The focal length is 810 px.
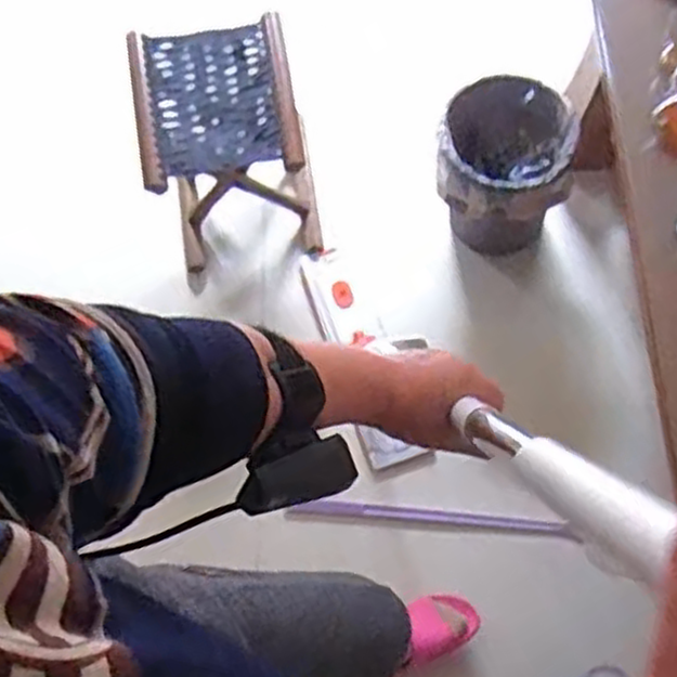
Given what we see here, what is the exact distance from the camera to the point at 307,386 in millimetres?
491

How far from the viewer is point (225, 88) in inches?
58.08

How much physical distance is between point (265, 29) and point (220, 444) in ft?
3.955

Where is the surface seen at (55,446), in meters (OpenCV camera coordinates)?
(-0.092, 0.037, 0.280)

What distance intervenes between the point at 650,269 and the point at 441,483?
22.04 inches

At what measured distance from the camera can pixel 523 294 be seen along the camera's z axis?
64.54 inches

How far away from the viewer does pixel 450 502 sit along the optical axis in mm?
1422

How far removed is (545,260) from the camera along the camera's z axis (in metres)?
1.612

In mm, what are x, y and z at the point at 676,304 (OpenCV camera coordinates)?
(466, -47, 1081)

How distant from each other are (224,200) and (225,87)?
0.750 ft

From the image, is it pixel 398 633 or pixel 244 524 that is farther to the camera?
pixel 244 524

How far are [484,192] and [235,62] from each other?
49.1cm

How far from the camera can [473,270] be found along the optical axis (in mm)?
1715

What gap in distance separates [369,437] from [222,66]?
69.3cm

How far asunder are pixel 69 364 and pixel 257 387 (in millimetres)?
150

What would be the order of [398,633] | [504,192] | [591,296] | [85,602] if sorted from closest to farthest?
[85,602]
[398,633]
[504,192]
[591,296]

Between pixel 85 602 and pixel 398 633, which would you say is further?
pixel 398 633

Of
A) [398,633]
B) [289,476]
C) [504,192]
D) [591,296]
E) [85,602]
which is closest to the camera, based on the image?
[85,602]

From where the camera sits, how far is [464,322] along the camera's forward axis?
1.729 m

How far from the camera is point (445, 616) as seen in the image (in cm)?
126.1

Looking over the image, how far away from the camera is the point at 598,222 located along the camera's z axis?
1.671 m

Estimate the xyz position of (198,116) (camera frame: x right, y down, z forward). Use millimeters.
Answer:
(-229, -370, 1455)

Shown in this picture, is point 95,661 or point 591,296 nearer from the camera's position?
point 95,661
